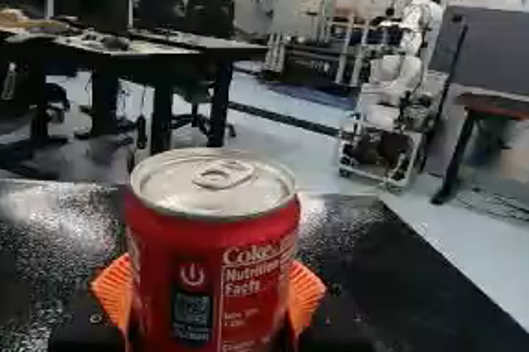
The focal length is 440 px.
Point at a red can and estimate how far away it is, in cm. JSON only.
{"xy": [211, 211], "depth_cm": 13.3}
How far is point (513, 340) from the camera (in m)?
0.317
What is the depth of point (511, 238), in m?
2.432
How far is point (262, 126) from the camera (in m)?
4.128
